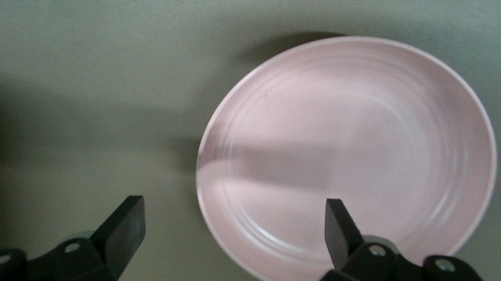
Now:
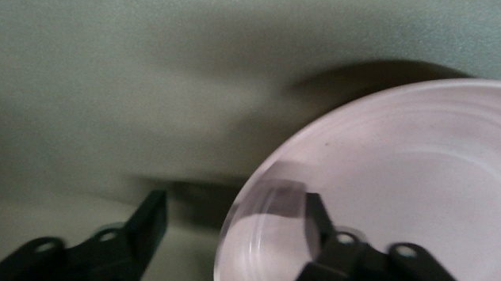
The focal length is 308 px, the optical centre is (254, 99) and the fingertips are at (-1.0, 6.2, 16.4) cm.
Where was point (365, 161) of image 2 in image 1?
[294, 105]
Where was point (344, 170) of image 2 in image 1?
[281, 114]
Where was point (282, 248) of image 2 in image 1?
[243, 179]
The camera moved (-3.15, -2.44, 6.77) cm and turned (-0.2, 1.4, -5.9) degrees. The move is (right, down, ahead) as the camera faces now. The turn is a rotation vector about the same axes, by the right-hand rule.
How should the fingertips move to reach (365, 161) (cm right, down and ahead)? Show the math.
Match in image 1: (294, 105)
Lens distortion: small
Without the rotation = (294, 105) rotated by (0.2, -1.4, 5.9) degrees = (286, 108)
Disparity in x = 286 - 365 = -79 px
Pixels from centre = 286 - 254 = 32 px
Depth = (focal length * move right - pixels from centre * move ahead) / disparity = (308 * (-3.15) - 32 * 6.77) / (-79) = (-970.2 - 216.64) / (-79) = -1186.84 / (-79) = 15.0 cm
Right of the camera = (x - centre x) * depth / focal length = (365 - 254) * 15.0 / 308 = 5.4 cm
Down from the camera = (y - centre y) * depth / focal length = (161 - 99) * 15.0 / 308 = 3.0 cm
From the fingertips = (right, down, depth) - fingertips = (5.4, 3.0, 15.0) - (-1.0, 6.2, 16.4) = (6.4, -3.2, -1.4) cm
Between the fingers? no
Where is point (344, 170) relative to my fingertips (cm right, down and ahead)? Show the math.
Match in image 1: (281, 114)
Lens distortion: small
Without the rotation = (281, 114) rotated by (0.2, -1.4, 5.9) degrees = (272, 115)
Disparity in x = 272 - 344 = -72 px
Pixels from centre = 272 - 254 = 18 px
Depth = (focal length * move right - pixels from centre * move ahead) / disparity = (308 * (-3.15) - 18 * 6.77) / (-72) = (-970.2 - 121.86) / (-72) = -1092.06 / (-72) = 15.2 cm
Right of the camera = (x - centre x) * depth / focal length = (344 - 254) * 15.2 / 308 = 4.4 cm
Down from the camera = (y - centre y) * depth / focal length = (170 - 99) * 15.2 / 308 = 3.5 cm
From the fingertips = (right, down, depth) - fingertips = (4.4, 3.5, 15.2) - (-1.0, 6.2, 16.4) = (5.4, -2.7, -1.2) cm
Between the fingers? no
